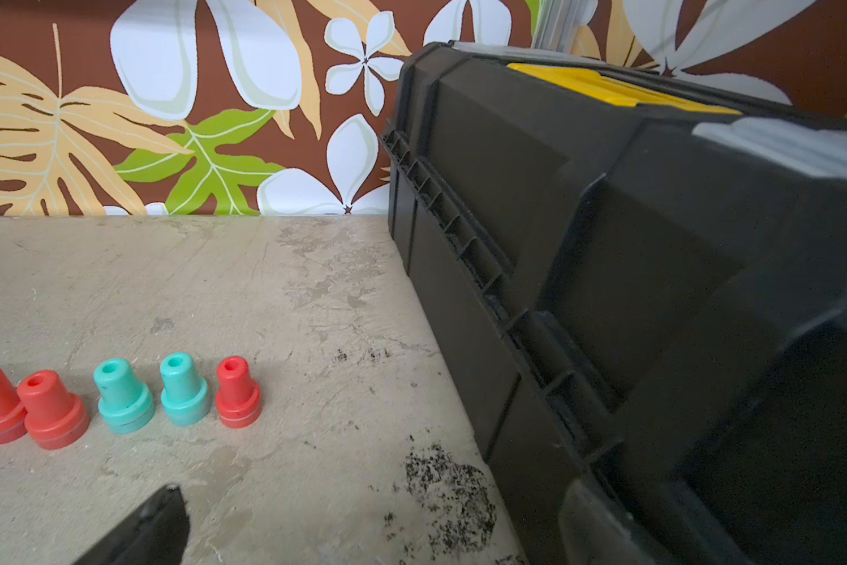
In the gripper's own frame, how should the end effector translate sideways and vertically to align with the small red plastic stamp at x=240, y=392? Left by 3.1 in; down by 2.5 in
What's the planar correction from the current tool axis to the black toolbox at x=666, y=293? Right by 3.3 in; up by 1.4 in
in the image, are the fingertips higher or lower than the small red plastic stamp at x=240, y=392 Lower
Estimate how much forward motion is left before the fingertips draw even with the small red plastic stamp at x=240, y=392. Approx. 4.4 in
